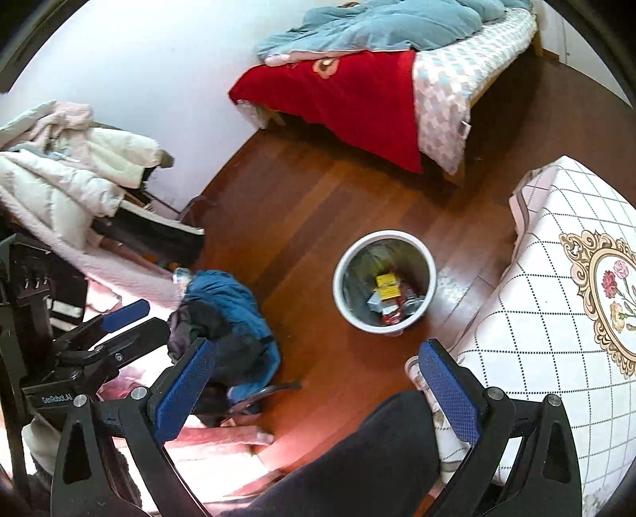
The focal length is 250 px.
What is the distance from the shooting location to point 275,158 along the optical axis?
139.7 cm

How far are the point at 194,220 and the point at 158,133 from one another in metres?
0.699

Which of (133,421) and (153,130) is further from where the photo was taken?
(153,130)

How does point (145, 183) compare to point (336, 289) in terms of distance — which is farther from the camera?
point (145, 183)

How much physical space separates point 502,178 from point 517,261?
670 mm

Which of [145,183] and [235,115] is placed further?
[235,115]

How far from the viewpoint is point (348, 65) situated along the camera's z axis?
617 mm

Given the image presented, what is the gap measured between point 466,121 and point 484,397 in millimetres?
676

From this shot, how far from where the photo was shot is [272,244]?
111.9 centimetres

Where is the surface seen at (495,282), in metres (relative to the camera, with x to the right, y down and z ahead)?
(0.559, 0.037, 0.614)

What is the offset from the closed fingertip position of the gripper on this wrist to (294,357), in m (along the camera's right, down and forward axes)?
(-0.079, 0.282, 0.726)

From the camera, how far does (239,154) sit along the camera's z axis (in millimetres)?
1608

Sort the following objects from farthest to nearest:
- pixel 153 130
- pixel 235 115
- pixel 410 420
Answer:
pixel 235 115 → pixel 153 130 → pixel 410 420

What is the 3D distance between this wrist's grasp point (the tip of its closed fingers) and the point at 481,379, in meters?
0.264

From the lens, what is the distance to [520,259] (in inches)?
10.98

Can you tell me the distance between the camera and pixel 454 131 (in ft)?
1.646

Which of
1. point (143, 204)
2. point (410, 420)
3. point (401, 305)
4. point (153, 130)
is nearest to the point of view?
point (410, 420)

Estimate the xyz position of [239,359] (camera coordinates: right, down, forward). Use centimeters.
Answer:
(-23.5, 27.4, 69.3)

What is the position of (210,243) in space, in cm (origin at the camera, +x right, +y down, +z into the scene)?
(-64.1, -16.1, 138.5)

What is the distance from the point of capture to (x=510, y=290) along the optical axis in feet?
0.878

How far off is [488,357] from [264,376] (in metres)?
0.696

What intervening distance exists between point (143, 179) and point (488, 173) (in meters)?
1.498

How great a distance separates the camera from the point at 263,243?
1.147 metres

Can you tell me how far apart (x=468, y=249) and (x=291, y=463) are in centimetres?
97.4

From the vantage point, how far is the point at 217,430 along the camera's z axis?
0.621 metres

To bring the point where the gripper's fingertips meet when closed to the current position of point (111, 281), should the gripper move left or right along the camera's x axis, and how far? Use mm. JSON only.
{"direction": "left", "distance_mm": 568}

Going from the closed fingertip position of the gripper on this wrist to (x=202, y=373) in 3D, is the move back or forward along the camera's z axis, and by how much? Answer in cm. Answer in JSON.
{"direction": "back", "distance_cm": 3.8}
